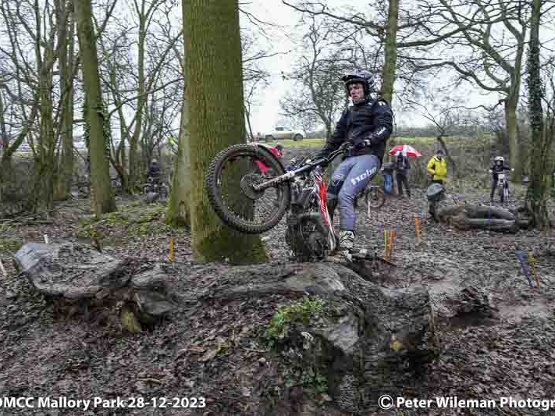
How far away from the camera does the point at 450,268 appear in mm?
6466

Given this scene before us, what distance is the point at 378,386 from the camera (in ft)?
10.2

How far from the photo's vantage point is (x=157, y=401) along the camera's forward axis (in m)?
2.54

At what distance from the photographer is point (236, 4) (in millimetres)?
4618

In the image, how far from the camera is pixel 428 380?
3.41m

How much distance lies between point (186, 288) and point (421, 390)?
2.00 m

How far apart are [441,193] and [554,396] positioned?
895cm

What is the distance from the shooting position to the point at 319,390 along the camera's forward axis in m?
2.75

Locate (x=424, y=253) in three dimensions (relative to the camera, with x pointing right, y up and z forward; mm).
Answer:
(2645, -816, 7845)

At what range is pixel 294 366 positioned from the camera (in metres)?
2.73

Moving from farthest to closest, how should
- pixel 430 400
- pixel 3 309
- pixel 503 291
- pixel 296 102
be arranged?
pixel 296 102 > pixel 503 291 > pixel 3 309 > pixel 430 400

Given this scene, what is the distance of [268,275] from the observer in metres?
3.48

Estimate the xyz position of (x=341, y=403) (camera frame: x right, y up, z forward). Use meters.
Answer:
(0.41, -1.26, 2.82)

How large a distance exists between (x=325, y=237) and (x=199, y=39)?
7.69 ft

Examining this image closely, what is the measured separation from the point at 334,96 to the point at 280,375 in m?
20.4

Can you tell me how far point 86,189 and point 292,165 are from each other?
21.6 metres

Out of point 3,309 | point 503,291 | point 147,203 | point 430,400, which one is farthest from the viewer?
point 147,203

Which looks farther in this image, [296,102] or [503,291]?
[296,102]

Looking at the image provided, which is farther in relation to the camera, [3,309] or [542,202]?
[542,202]

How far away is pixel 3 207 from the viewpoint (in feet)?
37.0

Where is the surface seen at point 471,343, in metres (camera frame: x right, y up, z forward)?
(1.94, -1.35, 4.35)

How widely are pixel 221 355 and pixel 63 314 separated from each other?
5.85ft

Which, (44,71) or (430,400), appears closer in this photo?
(430,400)
